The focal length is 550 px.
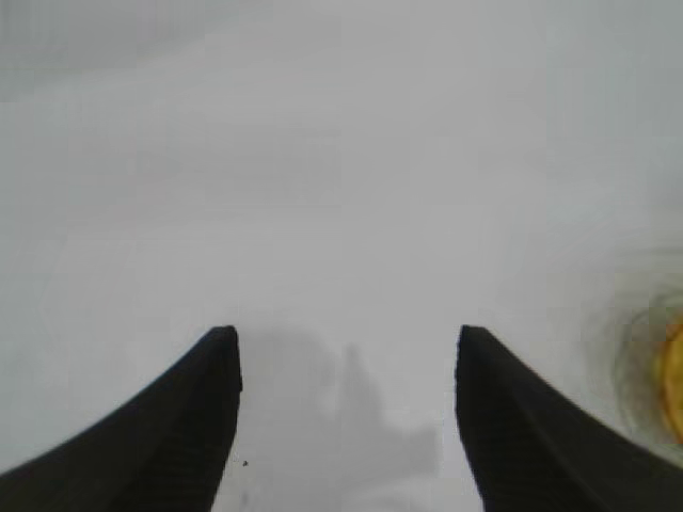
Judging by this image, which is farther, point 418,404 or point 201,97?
point 201,97

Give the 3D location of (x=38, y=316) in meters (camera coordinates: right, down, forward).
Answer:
(-0.192, 0.047, 0.346)

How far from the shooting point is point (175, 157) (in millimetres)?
372

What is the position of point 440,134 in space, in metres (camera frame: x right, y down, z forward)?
(0.062, -0.072, 0.372)

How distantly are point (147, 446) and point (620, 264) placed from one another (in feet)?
1.097

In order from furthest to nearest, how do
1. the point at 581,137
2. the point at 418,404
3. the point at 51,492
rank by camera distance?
the point at 581,137
the point at 418,404
the point at 51,492

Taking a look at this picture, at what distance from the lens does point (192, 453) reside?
91mm

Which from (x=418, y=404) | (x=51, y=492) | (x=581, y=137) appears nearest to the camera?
(x=51, y=492)

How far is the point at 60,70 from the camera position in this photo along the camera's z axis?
1.299 ft

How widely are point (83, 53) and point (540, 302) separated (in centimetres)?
35.8

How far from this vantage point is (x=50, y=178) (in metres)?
0.369

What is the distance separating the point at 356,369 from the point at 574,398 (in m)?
0.129

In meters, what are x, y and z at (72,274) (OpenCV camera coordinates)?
(-0.175, 0.021, 0.352)

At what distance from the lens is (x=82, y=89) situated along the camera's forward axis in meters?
0.390

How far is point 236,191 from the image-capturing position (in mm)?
366

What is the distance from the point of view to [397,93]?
38.2cm

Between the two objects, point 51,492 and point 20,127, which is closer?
point 51,492

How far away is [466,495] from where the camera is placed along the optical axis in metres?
0.314

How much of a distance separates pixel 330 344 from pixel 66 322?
16.4 cm

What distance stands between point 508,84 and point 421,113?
0.064 metres

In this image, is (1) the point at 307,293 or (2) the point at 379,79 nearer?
(1) the point at 307,293

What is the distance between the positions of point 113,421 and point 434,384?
269 mm

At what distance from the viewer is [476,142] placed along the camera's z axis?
370mm
